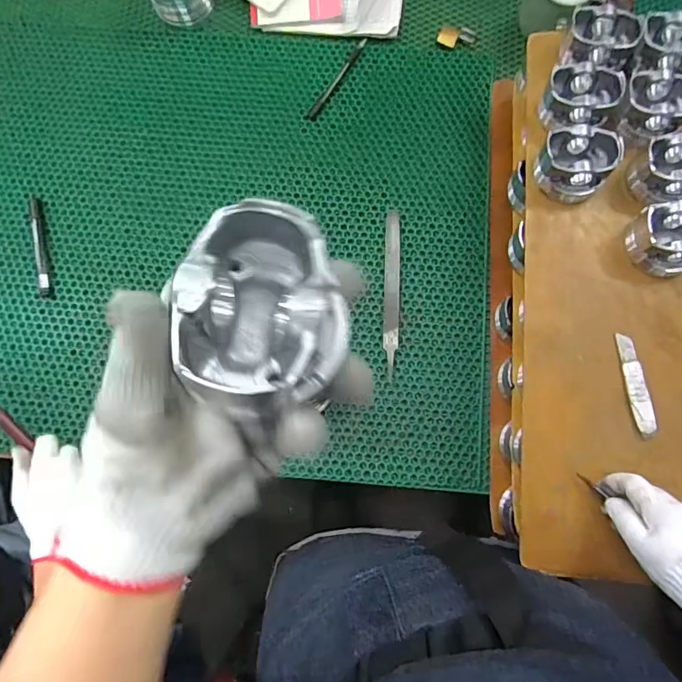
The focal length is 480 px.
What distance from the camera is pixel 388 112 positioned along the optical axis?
696 mm

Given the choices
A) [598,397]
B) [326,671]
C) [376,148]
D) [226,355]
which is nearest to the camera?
[226,355]

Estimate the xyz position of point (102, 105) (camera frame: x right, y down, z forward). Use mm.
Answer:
(-348, -346, 728)

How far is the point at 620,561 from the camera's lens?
0.434 metres

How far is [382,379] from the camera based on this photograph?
620 mm

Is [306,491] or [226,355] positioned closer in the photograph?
[226,355]

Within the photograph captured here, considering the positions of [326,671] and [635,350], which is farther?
[635,350]

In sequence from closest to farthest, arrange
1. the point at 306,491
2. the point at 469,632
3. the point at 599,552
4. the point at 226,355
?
the point at 226,355 → the point at 469,632 → the point at 599,552 → the point at 306,491

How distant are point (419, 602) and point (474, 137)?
1.980ft

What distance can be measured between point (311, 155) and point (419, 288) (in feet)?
0.810

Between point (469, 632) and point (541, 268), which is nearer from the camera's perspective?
point (469, 632)

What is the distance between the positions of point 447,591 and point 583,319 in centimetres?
33.1

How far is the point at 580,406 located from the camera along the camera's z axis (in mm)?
490

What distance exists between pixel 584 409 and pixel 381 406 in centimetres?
24.1

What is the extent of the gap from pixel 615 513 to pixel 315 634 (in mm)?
301

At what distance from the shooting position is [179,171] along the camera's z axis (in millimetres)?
708

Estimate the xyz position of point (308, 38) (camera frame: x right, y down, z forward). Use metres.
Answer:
(-0.047, -0.453, 0.725)

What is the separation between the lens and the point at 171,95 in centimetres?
72.8

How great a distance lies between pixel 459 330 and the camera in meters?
0.625

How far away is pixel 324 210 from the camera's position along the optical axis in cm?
66.8

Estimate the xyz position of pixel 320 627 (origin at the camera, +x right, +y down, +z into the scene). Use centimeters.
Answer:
(-1.5, 23.0, 37.8)

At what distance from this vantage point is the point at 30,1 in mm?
764

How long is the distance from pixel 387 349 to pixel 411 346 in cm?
3.2
